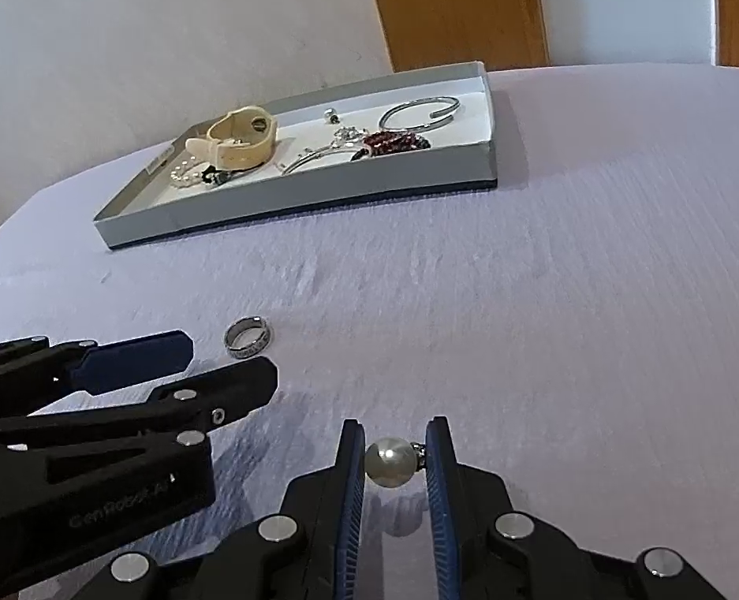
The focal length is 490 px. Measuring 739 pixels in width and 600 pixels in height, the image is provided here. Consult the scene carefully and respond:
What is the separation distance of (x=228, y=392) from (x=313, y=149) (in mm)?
274

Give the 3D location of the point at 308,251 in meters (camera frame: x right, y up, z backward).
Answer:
(-0.033, 0.026, -0.263)

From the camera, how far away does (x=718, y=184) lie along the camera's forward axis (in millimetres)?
219

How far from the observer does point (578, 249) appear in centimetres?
20.8

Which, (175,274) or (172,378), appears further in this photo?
(175,274)

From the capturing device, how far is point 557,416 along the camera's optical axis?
0.489 feet

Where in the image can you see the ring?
(249, 338)

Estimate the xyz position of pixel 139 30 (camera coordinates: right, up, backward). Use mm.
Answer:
(-290, 336, -488)

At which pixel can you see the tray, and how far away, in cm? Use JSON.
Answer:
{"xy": [319, 195], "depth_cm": 28.7}

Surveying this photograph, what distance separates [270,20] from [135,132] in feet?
0.847

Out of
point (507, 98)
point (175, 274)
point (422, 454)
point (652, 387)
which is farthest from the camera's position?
point (507, 98)

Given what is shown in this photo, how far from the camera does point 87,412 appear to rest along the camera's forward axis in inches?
4.35

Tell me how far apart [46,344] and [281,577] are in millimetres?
148

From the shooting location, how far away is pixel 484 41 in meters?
0.432

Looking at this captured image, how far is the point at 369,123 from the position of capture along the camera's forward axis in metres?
0.395

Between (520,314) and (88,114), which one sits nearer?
(520,314)

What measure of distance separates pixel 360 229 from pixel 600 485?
0.185 metres

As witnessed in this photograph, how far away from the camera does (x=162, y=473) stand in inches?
3.82

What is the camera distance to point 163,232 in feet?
1.072
